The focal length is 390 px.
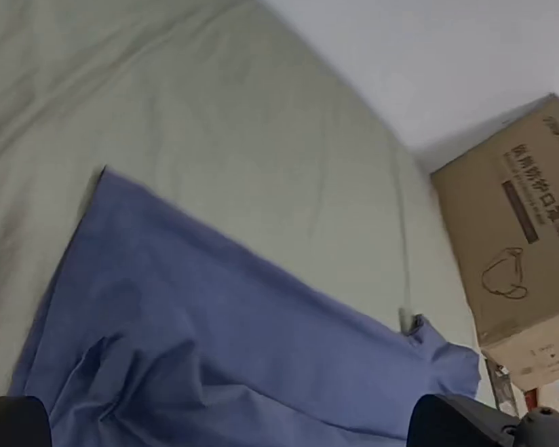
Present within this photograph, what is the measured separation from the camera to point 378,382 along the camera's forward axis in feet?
1.350

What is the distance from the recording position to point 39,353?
174 millimetres

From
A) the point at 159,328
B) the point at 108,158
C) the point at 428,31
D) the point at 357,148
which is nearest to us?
the point at 159,328

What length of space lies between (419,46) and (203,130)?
2.528 feet

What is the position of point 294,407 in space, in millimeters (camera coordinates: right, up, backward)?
(15, -152, -297)

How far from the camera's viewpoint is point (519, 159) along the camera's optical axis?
0.957 m

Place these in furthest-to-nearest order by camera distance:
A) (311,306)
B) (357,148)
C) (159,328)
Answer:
1. (357,148)
2. (311,306)
3. (159,328)

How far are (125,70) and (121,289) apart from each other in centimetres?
22.1

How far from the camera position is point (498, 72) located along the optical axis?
93.1 centimetres

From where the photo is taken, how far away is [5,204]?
0.636 feet

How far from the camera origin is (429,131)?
1096 millimetres

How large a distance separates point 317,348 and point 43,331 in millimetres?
252

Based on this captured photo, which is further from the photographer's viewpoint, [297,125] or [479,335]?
[479,335]

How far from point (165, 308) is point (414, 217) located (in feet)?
2.309

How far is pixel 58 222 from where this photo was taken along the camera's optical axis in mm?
217

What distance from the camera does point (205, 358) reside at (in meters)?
0.257

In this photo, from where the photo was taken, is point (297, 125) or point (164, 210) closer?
point (164, 210)

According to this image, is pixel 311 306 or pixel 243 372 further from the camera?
pixel 311 306

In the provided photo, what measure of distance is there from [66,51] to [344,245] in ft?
1.282

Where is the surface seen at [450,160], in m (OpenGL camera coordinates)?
(0.556, 0.202, -1.169)

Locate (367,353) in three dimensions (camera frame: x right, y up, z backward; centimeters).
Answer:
(10.3, -14.7, -42.1)

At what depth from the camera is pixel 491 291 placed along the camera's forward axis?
840 mm

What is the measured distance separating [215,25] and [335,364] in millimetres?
499
